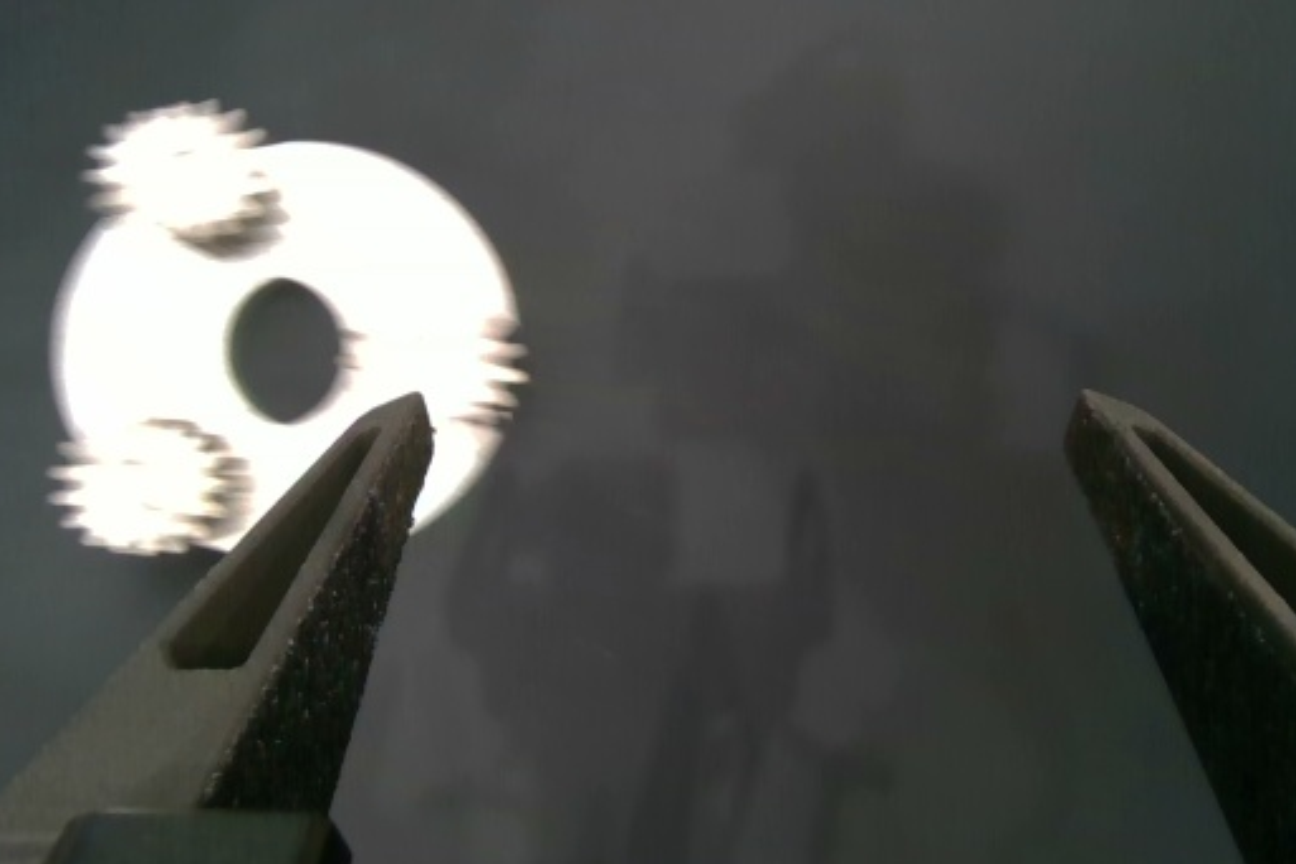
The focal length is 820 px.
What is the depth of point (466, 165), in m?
0.290
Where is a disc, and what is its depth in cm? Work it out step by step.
Location: (400, 253)
Edge pixels: (54, 370), (516, 316)
Size in pixels = sqrt((516 - 54)^2 + (370 - 316)^2) = 465 px
Actual size: about 15.6 cm
Distance = focal length * actual size / size in pixels = 820 * 15.6 / 465 = 27.5 cm
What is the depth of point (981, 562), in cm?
30.4
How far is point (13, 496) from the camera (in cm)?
27.6
